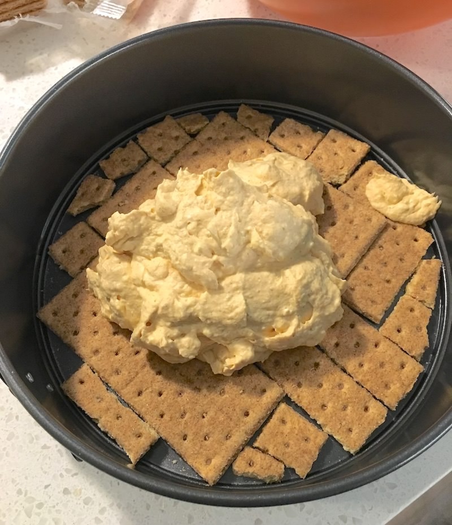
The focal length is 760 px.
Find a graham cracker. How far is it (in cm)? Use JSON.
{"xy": [166, 384], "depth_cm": 39.9}
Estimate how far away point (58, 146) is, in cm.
42.2
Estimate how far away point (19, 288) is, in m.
0.413
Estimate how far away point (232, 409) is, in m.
0.395
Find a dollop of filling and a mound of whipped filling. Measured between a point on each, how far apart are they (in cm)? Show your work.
Dollop of filling: at (401, 199), depth ~ 42.8 cm
Mound of whipped filling: at (223, 266), depth ~ 37.8 cm
Offset across the image ~ 10.7 cm
Depth offset = 42.8 - 37.8 = 5.0 cm
Total distance = sqrt(offset across the image**2 + depth offset**2) = sqrt(10.7**2 + 5.0**2) = 11.8 cm
